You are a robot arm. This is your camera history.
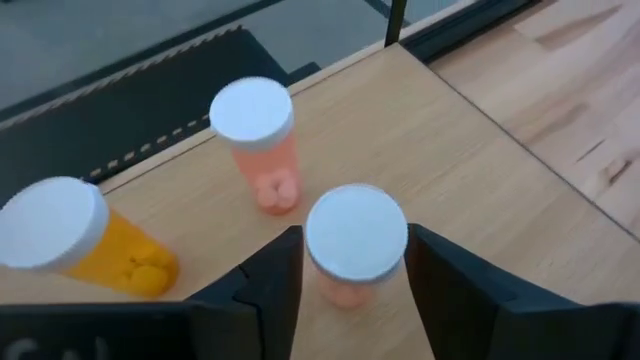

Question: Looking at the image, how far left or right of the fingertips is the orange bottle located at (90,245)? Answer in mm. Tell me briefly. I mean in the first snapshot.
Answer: About 73 mm left.

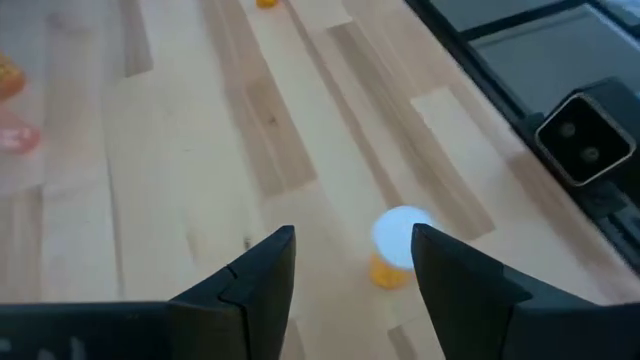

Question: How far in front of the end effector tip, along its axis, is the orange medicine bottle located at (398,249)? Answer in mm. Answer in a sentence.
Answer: That'd be 16 mm.

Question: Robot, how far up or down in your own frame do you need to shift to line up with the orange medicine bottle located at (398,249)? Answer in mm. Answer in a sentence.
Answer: It's 14 mm down.

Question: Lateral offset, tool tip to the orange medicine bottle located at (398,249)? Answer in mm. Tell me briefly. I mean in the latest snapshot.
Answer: Best guess: 20 mm right.

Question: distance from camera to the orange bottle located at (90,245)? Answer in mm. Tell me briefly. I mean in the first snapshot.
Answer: Maybe 87 mm.

